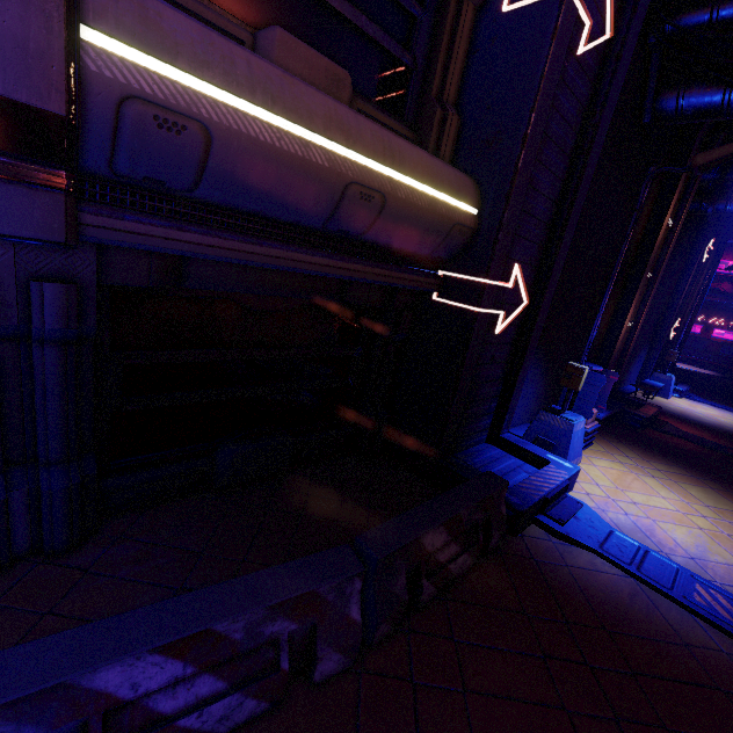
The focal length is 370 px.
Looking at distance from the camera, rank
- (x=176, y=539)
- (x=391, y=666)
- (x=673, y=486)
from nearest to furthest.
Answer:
(x=391, y=666), (x=176, y=539), (x=673, y=486)

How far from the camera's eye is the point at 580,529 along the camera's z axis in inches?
218

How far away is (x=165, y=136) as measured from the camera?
8.54ft

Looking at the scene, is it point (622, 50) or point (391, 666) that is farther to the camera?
point (622, 50)

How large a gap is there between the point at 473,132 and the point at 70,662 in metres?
6.73

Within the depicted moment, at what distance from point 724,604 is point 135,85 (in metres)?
7.95

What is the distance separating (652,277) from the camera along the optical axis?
12.4m

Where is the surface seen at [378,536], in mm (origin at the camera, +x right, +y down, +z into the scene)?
(115, 1574, 3447)

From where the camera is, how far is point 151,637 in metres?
2.25

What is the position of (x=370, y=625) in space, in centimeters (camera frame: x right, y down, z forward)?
(4, 230, 330)

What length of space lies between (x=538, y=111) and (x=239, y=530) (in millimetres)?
6382

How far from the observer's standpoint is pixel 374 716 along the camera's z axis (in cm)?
284

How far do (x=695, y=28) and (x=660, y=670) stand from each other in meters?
9.77

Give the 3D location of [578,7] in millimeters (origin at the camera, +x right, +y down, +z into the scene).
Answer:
(2618, -4438, 4568)

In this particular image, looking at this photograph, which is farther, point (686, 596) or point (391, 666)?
point (686, 596)

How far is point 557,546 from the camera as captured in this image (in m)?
5.20

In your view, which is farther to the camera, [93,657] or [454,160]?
[454,160]

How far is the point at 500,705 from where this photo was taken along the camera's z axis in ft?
10.1

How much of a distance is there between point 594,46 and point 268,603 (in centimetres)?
821

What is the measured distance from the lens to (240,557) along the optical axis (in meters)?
4.00

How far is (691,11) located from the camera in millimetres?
6303

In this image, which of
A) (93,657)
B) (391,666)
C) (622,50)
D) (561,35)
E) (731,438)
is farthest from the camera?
(731,438)

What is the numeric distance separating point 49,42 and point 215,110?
94 cm
